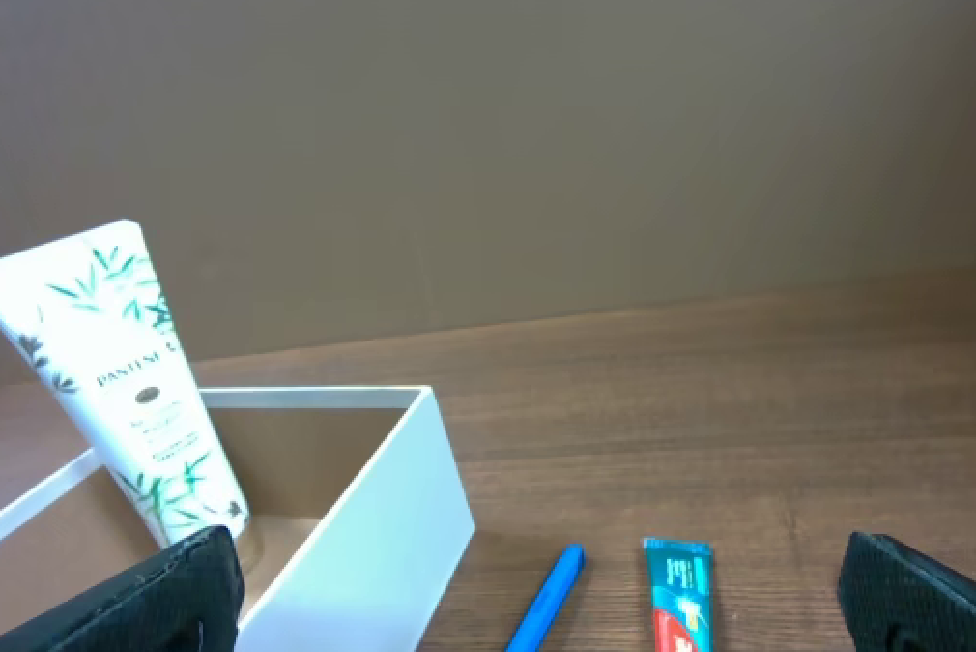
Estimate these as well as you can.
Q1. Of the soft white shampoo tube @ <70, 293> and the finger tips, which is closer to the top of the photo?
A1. the soft white shampoo tube @ <70, 293>

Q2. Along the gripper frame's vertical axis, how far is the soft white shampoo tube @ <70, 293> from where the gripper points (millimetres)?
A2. down: 36 millimetres

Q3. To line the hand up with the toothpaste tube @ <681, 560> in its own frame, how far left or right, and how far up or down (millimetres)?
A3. right: 62 millimetres, then down: 167 millimetres

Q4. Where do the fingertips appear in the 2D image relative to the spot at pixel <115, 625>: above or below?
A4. above

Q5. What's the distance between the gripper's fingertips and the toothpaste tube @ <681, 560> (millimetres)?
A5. ~246 millimetres

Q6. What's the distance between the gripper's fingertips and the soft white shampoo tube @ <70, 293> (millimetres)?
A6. ~311 millimetres

